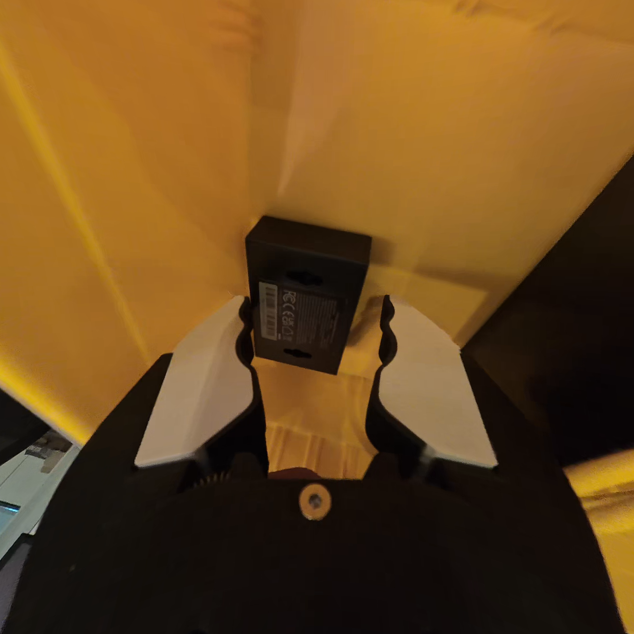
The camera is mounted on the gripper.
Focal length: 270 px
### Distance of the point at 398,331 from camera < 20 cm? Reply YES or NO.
YES

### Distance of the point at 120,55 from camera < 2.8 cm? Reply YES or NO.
NO

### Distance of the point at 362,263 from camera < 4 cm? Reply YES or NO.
NO

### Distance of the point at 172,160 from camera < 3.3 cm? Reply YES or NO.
NO

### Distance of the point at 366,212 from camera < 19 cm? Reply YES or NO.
YES

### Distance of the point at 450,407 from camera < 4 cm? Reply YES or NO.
NO

